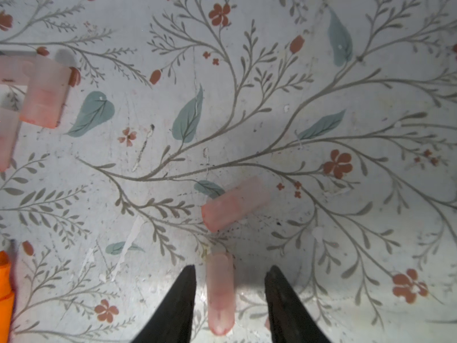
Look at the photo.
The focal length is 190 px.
Input: Determine if the end effector, advanced 4.5 in along its pointing direction, would still be short of the floral-print table cover at (351, 100). Answer yes or no.
Output: no
Input: am i left of the floral-print table cover at (351, 100)
Answer yes or no.
Output: yes
Input: How far into the scene is the pale pink pen cap at (48, 85), counting from the camera? Use inches. No need to be exact. Reply in plain English.
Output: 4 in, roughly.
Input: Which way is the pale pink pen cap at (48, 85) from the fingertips, left or right, and how far? Use inches. No need to be exact. Reply in plain English.
Output: Around 4 in left.
